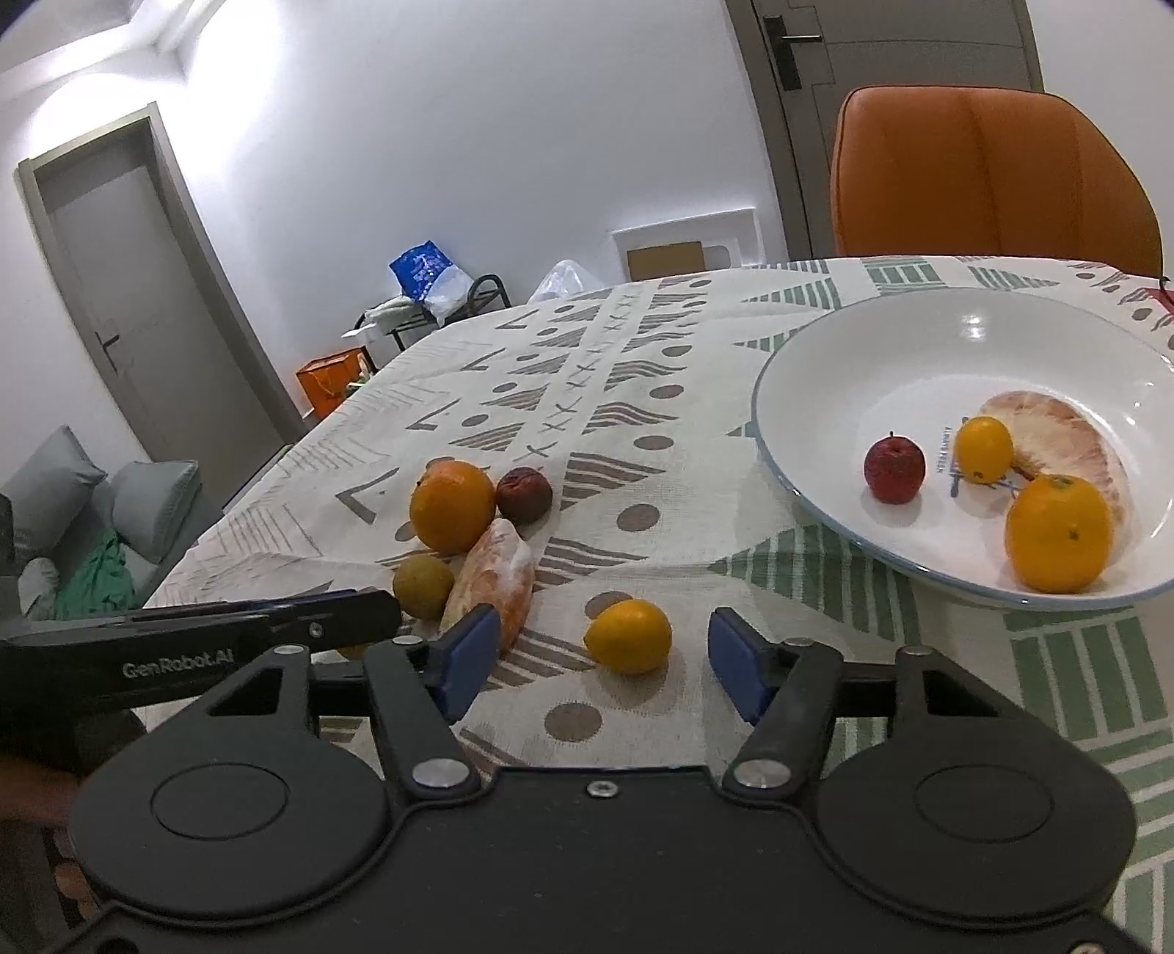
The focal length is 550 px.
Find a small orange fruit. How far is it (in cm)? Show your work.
Position in the image: (450, 511)
Endpoints: (425, 544), (478, 468)
Span in the image = sqrt((478 - 425)^2 + (544 - 468)^2) = 93 px
Actual span ≈ 4.2 cm
Distance from the camera = focal length * actual span / span in the image = 550 * 4.2 / 93 = 24.8 cm
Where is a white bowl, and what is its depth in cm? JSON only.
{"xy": [915, 362], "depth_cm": 23.4}
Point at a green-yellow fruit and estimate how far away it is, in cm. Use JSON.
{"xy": [422, 584], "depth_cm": 21.4}
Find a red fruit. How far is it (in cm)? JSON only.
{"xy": [894, 461], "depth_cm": 17.7}
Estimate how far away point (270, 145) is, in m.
1.690
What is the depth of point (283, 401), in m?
2.422
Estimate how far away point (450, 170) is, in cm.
163.8
